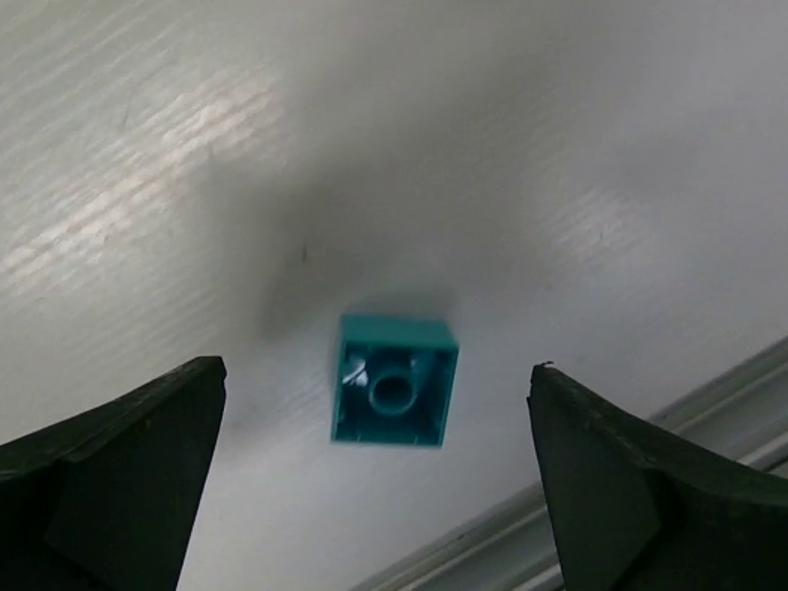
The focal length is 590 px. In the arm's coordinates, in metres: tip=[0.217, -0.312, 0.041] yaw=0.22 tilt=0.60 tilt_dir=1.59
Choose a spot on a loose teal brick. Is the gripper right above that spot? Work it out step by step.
Loose teal brick: at (394, 400)
Spot straight below the gripper: (369, 362)
Error right in the picture ≈ 0.007 m
Error up in the picture ≈ -0.012 m
Picture right, in the arm's axes = (cos(yaw), sin(yaw)) = (cos(0.22), sin(0.22)) = (0.976, 0.218)
Picture up, in the arm's axes = (-sin(yaw), cos(yaw)) = (-0.218, 0.976)
Move = error right * picture right + error up * picture up = 0.007 * (0.976, 0.218) + (-0.012) * (-0.218, 0.976) = (0.009, -0.010) m
Target = tip + move = (0.217, -0.312) + (0.009, -0.010) = (0.226, -0.322) m
Length of the move = sqrt(0.009^2 + (-0.010)^2) = 0.013 m
Lined up (within 0.02 m)? 0.013 < 0.02, so yes
